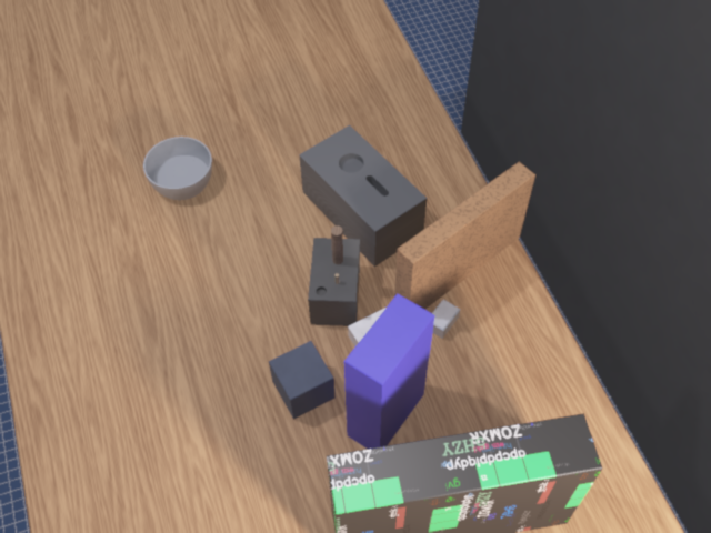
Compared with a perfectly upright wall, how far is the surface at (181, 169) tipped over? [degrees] 90
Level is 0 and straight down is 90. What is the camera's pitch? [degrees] 57
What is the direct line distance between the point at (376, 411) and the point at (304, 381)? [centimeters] 10.1
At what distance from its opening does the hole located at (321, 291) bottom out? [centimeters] 0.5
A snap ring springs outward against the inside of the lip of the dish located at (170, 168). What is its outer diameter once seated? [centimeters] 7.4
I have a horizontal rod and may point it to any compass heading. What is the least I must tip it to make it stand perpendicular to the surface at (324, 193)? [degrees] 0
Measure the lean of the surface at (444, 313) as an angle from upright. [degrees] 90
